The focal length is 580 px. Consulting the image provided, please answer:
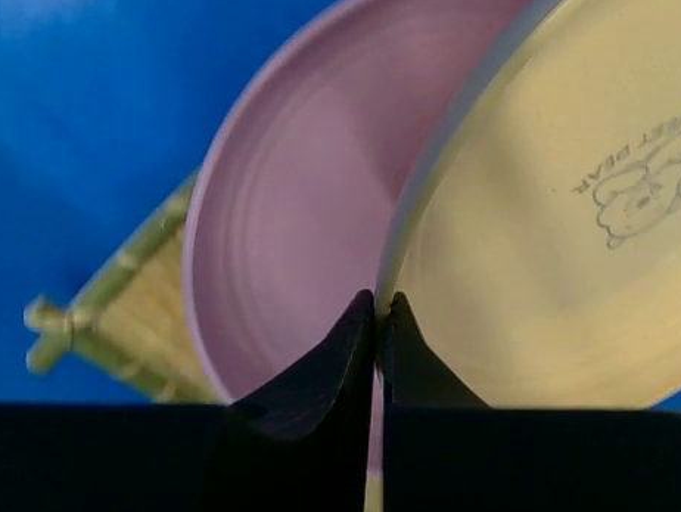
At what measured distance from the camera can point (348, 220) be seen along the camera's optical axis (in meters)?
0.202

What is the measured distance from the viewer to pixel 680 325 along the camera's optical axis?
18.3 centimetres

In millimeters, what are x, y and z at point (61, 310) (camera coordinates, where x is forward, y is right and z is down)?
(202, -92, 18)

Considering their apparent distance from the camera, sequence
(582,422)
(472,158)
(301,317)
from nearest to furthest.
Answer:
1. (582,422)
2. (472,158)
3. (301,317)

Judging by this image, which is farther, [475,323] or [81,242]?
[81,242]

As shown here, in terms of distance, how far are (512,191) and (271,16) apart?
0.332 feet

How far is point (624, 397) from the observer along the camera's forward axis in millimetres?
196

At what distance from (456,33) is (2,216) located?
0.497 ft

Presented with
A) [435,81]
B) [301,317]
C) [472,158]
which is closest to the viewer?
[472,158]

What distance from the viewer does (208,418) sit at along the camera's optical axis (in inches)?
1.39

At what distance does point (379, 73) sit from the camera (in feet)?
0.589

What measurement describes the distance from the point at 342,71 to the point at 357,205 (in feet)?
0.154

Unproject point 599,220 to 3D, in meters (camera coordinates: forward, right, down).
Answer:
(0.149, 0.070, -0.009)

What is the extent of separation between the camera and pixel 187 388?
8.39 inches

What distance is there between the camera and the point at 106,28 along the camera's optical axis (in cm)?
17.5

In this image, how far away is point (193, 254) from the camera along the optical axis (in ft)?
0.590

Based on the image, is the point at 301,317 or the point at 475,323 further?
the point at 301,317

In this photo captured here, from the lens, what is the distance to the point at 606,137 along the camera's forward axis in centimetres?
12.9

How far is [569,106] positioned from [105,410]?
114 millimetres

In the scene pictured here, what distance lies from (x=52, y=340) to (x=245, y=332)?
0.064 metres

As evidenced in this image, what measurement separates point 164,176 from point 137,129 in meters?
0.017

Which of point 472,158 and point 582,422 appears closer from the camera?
point 582,422

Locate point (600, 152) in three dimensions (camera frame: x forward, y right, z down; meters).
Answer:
(0.132, 0.063, -0.025)
